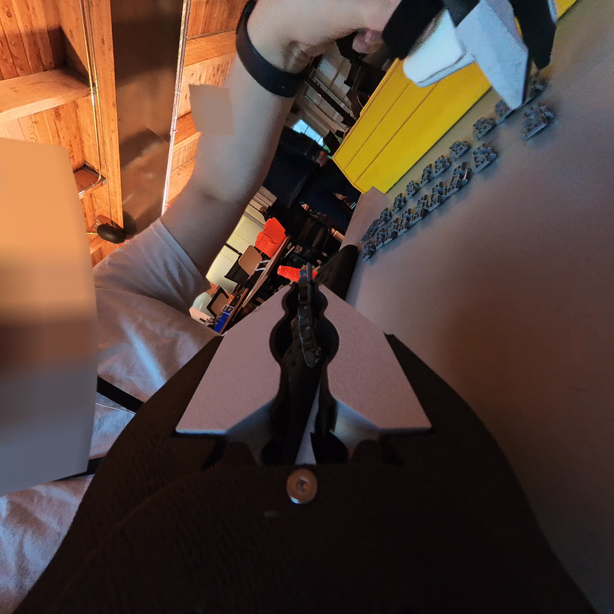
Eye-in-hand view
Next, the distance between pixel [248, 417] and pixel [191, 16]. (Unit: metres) Approximately 5.658 m.
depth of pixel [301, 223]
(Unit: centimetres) Roughly 267.3 cm.
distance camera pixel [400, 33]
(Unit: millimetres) Around 170 mm.
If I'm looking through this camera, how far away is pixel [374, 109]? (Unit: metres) Pixel [374, 109] sits about 0.329 m away.
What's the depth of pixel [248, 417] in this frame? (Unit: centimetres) That's 6.7 cm.
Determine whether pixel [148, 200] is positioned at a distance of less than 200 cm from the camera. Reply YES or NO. NO.
